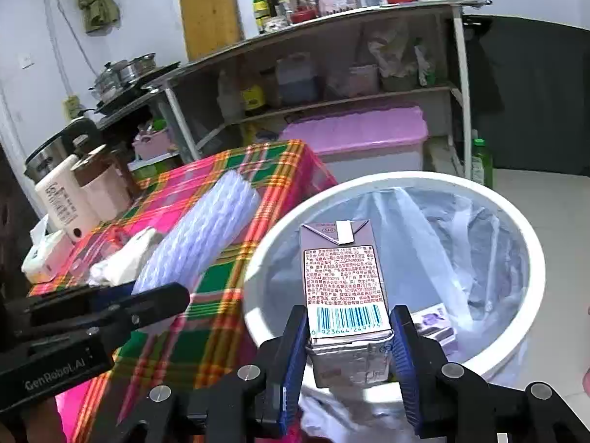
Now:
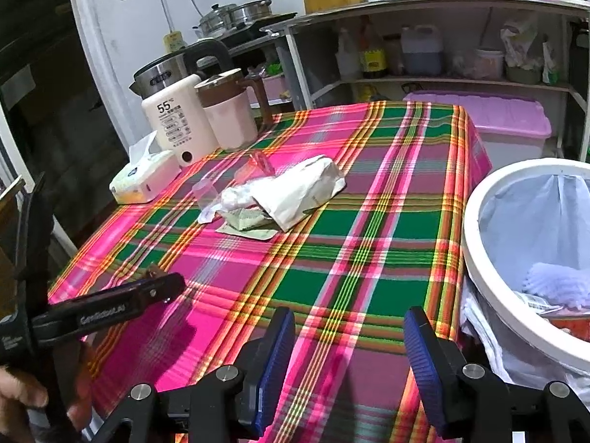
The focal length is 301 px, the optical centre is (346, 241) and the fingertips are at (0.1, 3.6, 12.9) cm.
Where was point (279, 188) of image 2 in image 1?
[119, 263]
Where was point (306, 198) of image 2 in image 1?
[141, 268]
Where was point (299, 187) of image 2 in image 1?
[132, 260]
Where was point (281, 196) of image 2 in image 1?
[120, 270]
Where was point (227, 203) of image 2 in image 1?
[96, 278]
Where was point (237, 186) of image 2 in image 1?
[100, 262]
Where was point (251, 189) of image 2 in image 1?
[108, 264]
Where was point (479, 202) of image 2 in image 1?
[270, 245]
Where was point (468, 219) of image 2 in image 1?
[253, 265]
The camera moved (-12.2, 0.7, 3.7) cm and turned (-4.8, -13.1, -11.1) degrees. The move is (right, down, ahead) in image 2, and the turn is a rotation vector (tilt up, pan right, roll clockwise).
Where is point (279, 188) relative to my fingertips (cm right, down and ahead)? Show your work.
Same point in image 1: (119, 263)
Lens distortion: too large to triangulate
Estimated depth: about 27.5 cm
Right of the camera: about -6.3 cm
Down from the camera: about -4.9 cm
Offset = (right, down, depth) - fingertips = (-6.3, -4.9, 27.5) - (0.1, 3.6, 12.9) = (-6.4, -8.5, 14.6) cm
If I closed now, would that point be between the fingertips? no
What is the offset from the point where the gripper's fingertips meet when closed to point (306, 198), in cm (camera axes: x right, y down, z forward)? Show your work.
Same point in image 1: (141, 268)
Lens distortion: too large to triangulate
Estimated depth: about 28.3 cm
Right of the camera = (x - centre x) * depth / focal length = (306 - 346) * 28.3 / 301 = -3.8 cm
Down from the camera = (y - centre y) * depth / focal length = (198 - 241) * 28.3 / 301 = -4.0 cm
Offset = (right, down, depth) - fingertips = (-3.8, -4.0, 28.3) - (0.1, 3.6, 12.9) = (-3.9, -7.6, 15.4) cm
If I closed now, would that point be between the fingertips? no
